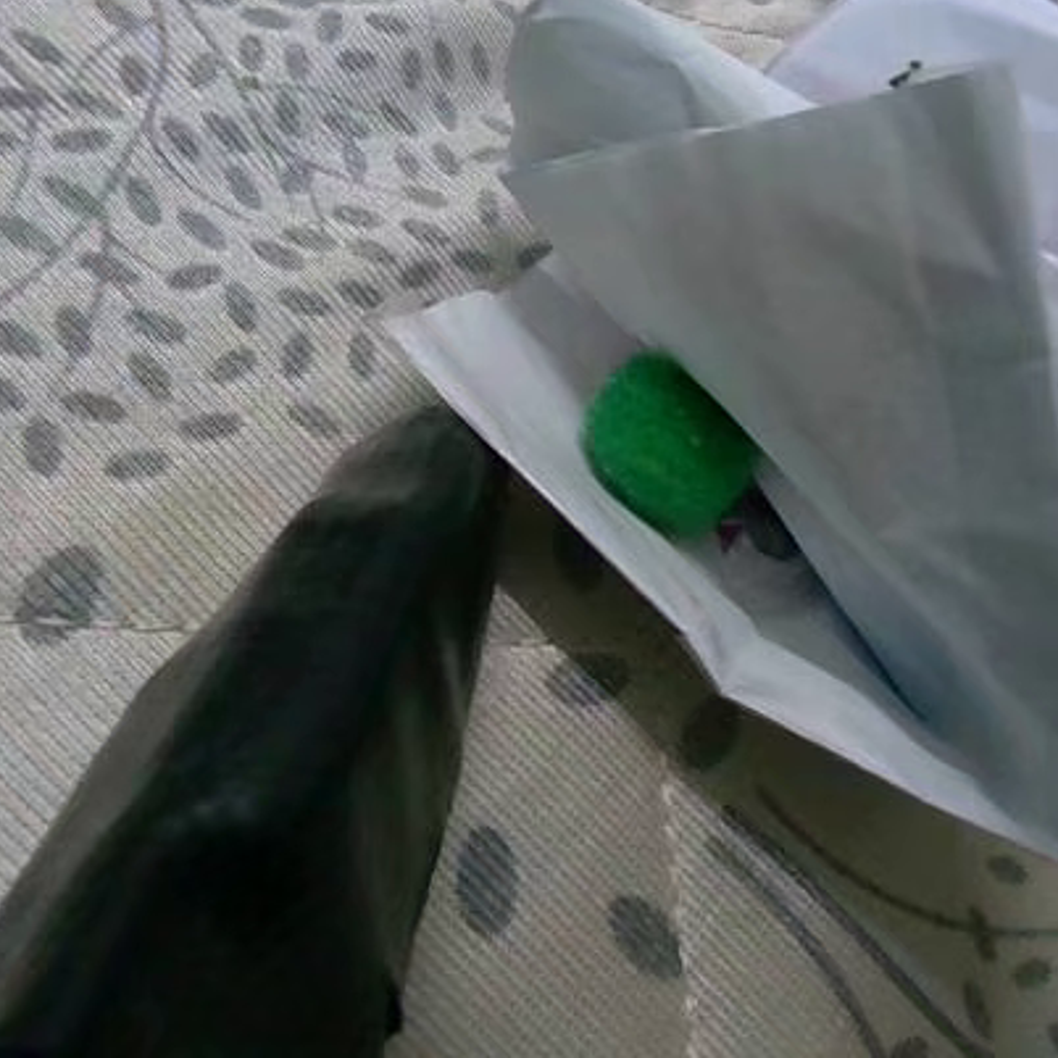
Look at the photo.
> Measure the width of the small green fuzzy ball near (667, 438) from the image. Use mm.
17 mm
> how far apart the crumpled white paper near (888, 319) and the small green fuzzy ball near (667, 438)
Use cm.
2.7 cm
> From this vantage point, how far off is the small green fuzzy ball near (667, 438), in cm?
10.0 cm
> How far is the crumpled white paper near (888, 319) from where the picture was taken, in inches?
3.2 in
